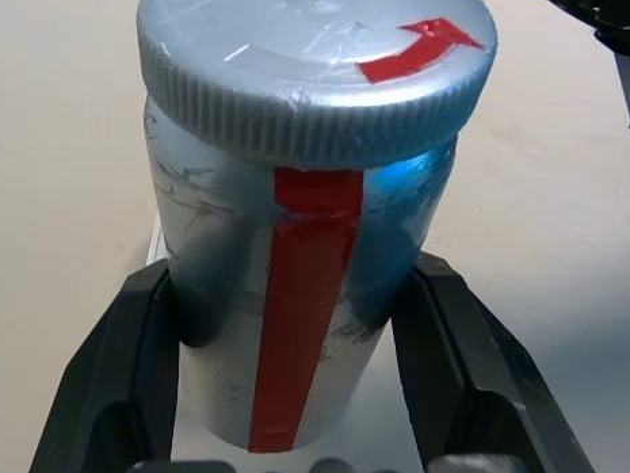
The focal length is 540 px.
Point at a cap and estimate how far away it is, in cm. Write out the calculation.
Position in the image: (305, 52)
Endpoints: (140, 52), (493, 52)
Size in pixels = 493 - 140 = 353 px
Real size ~ 4.7 cm
Depth = focal length * real size / size in pixels = 540 * 4.7 / 353 = 7.2 cm
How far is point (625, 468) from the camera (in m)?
0.207
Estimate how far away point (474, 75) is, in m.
0.068
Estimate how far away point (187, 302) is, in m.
0.102
